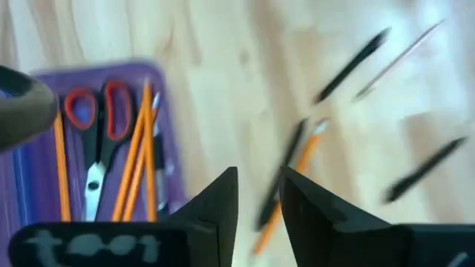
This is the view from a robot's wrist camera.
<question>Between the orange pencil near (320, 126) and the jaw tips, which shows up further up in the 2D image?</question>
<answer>the orange pencil near (320, 126)</answer>
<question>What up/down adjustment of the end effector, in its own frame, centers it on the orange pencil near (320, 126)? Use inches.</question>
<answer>down 1.5 inches</answer>
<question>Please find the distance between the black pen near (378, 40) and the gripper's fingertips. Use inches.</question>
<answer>12.7 inches</answer>
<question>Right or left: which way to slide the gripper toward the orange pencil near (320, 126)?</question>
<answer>right</answer>
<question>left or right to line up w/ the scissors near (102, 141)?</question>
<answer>left</answer>
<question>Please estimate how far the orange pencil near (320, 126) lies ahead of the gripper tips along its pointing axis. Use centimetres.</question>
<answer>19.3 centimetres</answer>
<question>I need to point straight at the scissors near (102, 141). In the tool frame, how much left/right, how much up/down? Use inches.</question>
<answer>left 6.1 inches, down 1.4 inches</answer>
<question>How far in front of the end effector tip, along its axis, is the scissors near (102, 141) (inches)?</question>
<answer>5.5 inches</answer>
